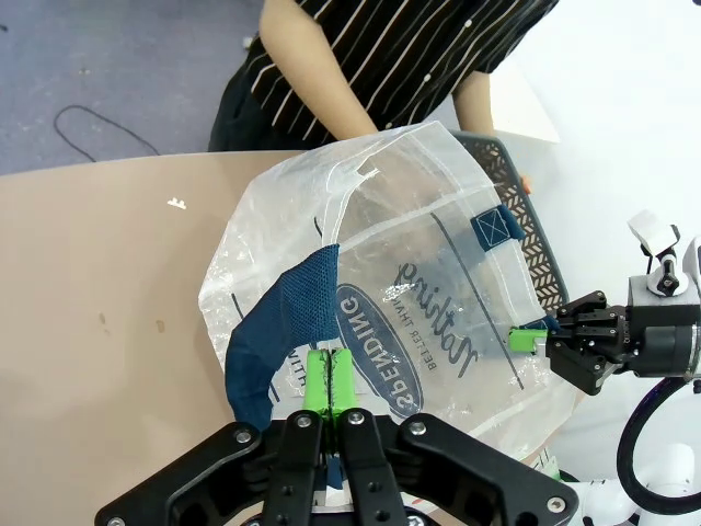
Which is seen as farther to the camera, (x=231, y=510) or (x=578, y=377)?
(x=578, y=377)

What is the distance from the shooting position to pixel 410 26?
0.461 meters

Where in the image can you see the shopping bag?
[438,275]

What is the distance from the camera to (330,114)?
0.491 meters

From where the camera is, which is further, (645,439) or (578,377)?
(645,439)

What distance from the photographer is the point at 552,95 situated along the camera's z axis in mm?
1212

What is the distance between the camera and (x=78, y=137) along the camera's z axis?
45.69 inches

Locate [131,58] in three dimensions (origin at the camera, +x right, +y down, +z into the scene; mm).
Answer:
(-1021, -1011, 1377)

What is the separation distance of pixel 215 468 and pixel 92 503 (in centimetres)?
30.4

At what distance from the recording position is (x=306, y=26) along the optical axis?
0.433 m

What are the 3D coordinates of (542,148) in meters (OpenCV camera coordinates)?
(0.667, -0.488, 1.274)

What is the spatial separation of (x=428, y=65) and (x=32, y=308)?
0.588m

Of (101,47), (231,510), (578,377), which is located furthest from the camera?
(101,47)

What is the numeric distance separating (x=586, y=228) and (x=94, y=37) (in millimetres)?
2224

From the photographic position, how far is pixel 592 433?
1227mm

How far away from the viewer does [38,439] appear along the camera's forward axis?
0.250 metres

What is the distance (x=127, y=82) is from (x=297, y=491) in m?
1.830

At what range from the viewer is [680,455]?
57.3 centimetres
